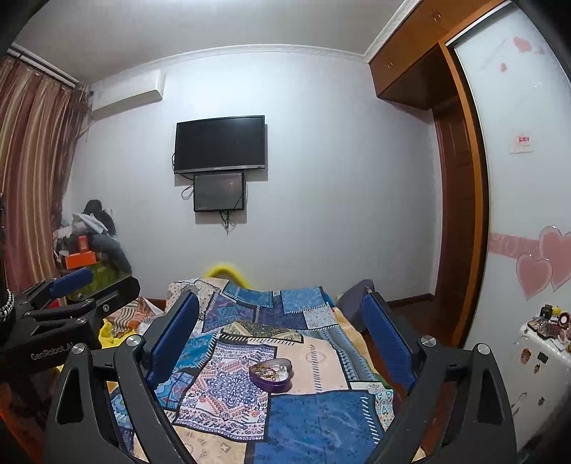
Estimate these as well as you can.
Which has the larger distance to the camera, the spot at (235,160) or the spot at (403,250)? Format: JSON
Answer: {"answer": "spot at (403,250)"}
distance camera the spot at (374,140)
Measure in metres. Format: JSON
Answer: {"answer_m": 1.71}
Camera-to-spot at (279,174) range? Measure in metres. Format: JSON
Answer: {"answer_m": 1.70}
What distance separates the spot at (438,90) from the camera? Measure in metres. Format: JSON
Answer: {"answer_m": 1.23}
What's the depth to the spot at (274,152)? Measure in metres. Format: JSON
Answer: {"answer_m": 1.68}
